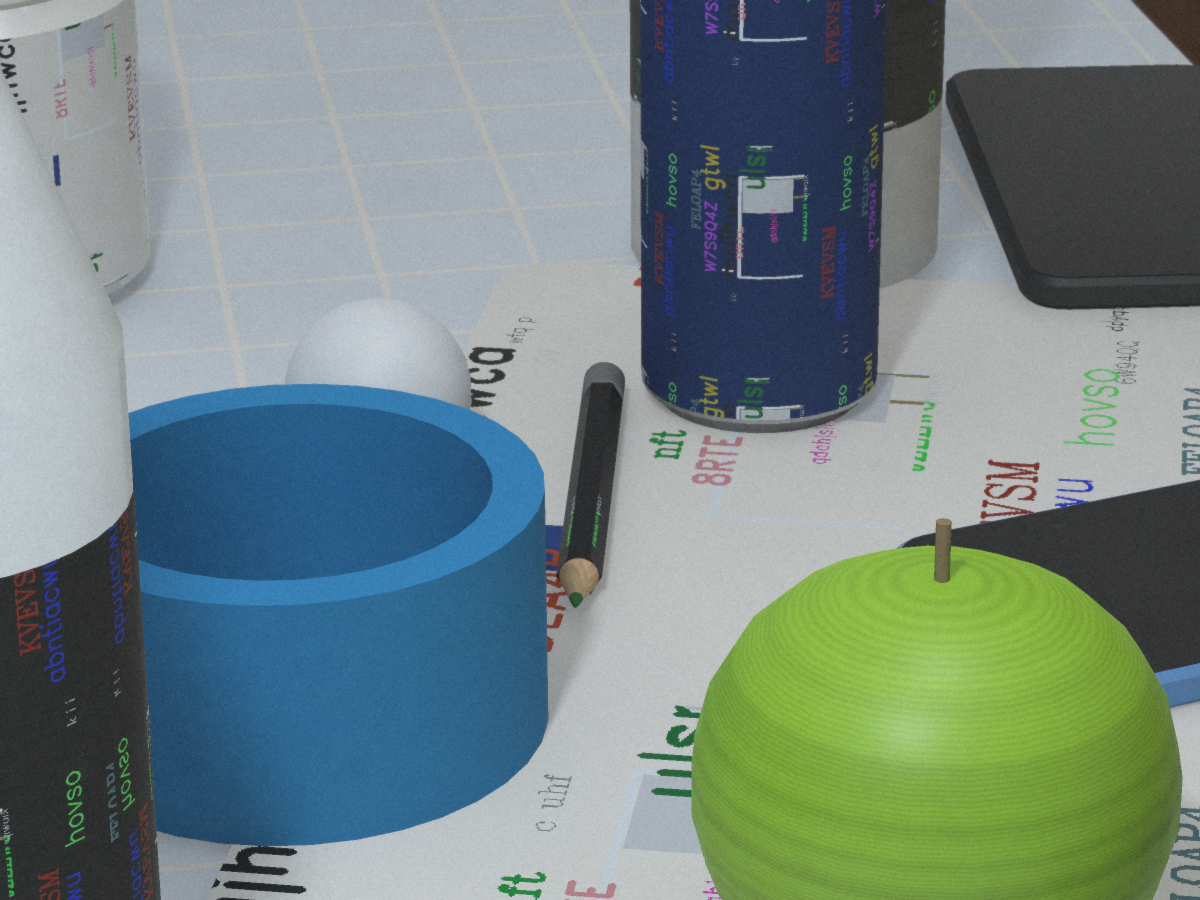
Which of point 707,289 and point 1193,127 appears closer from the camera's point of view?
point 707,289

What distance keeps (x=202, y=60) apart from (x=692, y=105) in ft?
0.99

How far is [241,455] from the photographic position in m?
0.72

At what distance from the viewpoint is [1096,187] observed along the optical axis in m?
0.94

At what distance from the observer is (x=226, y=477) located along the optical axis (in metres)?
0.72

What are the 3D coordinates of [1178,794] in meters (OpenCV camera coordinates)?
(0.093, 0.055, 0.599)

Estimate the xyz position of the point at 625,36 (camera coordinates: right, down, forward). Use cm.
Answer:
(0.7, -11.9, 108.0)

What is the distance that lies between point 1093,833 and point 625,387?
288 mm

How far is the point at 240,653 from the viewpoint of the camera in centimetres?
64.9

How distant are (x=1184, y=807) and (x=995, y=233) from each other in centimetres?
28.8

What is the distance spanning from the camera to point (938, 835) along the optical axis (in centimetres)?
57.1

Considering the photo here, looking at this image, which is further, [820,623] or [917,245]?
[917,245]

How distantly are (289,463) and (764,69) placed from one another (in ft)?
0.45

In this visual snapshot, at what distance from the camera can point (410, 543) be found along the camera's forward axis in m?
0.73

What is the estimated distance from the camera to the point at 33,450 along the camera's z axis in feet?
1.65

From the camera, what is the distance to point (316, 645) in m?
0.65

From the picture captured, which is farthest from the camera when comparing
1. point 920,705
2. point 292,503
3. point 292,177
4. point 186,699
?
point 292,177
